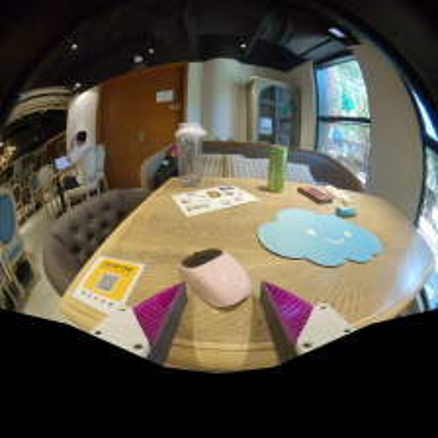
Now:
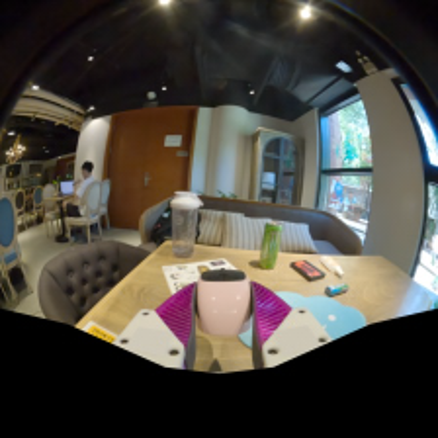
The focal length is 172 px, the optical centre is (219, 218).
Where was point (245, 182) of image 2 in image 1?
[242, 129]
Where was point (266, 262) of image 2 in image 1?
[275, 186]
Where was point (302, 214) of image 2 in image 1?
[301, 155]
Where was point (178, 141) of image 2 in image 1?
[170, 96]
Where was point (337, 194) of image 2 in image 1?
[335, 141]
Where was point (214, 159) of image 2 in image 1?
[208, 108]
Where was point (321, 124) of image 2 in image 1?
[317, 75]
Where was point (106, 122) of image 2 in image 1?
[94, 92]
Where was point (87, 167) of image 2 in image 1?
[79, 137]
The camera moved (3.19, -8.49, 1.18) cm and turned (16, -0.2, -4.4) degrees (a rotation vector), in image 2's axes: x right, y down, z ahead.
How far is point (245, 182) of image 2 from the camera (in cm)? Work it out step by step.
Same point in image 1: (242, 129)
Lens distortion: too large to triangulate
Depth ≈ 294.3 cm
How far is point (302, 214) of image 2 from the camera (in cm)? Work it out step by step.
Same point in image 1: (301, 155)
Lens distortion: too large to triangulate
Depth ≈ 154.9 cm
